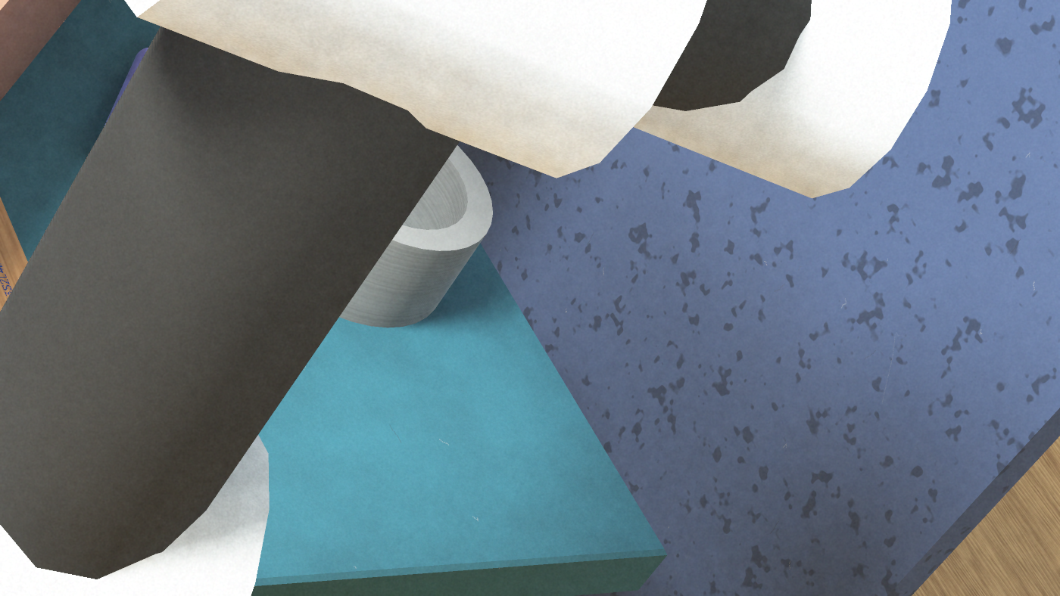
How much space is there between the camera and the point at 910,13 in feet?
2.47

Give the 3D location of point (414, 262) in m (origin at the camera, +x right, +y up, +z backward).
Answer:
(-0.049, 0.015, -1.023)

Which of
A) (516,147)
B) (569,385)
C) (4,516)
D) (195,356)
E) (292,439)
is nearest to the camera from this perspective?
(516,147)

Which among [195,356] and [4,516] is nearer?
[195,356]

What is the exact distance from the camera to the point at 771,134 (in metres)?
0.76

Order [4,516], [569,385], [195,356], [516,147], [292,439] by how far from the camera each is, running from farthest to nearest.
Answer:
[569,385]
[292,439]
[4,516]
[195,356]
[516,147]

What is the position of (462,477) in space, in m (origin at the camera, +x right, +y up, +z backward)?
(-0.028, -0.075, -1.002)

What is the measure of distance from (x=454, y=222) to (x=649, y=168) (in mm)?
243

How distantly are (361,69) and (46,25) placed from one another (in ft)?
1.72

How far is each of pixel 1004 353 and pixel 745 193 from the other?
183 mm

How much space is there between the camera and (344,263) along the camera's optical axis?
59.5 cm

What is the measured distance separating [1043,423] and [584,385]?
1.011ft

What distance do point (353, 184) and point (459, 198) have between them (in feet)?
1.65

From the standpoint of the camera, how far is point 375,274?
102.3cm

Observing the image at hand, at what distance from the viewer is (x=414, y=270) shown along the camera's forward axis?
102.7 centimetres

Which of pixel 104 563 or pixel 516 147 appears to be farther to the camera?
pixel 104 563

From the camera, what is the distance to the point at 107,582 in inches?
26.09

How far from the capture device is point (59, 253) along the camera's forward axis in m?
0.61

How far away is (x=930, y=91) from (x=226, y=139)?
2.093 ft

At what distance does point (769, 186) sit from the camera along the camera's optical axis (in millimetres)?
1221

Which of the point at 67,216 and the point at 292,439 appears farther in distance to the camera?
the point at 292,439

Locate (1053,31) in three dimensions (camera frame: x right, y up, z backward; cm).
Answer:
(23.6, 12.0, -109.1)

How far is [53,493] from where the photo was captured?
0.64 metres
